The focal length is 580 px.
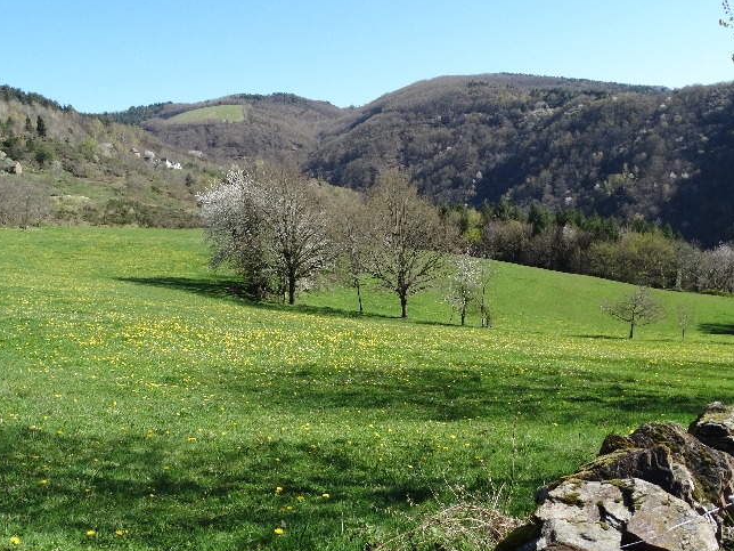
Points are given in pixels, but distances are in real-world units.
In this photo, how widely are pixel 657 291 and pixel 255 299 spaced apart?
59999 mm

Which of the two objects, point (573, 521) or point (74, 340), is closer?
point (573, 521)

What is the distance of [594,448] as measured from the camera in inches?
399

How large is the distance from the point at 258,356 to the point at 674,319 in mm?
60715

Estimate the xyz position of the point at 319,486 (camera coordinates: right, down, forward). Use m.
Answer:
(-0.67, 2.97, 8.04)

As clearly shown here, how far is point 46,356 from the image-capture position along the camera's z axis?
16.7 m

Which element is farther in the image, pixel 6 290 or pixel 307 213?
pixel 307 213

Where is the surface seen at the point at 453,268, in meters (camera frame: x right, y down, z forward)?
(7.16, -0.53, 48.24)

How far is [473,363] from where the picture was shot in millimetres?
20384

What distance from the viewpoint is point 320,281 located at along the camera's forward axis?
4444cm

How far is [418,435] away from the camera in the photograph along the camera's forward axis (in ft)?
35.8

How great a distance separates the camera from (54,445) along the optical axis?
923cm

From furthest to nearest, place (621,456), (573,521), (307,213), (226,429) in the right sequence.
1. (307,213)
2. (226,429)
3. (621,456)
4. (573,521)

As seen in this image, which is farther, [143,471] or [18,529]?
[143,471]

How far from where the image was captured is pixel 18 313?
895 inches

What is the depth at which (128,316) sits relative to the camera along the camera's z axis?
82.9 feet

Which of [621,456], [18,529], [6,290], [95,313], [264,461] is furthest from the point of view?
[6,290]

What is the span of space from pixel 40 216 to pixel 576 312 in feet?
222

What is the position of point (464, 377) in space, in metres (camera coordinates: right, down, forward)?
(2.97, 3.11, 17.60)

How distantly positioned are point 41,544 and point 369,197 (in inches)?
1708

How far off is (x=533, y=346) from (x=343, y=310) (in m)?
17.4

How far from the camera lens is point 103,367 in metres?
15.9

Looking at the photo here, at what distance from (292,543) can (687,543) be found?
3.82m
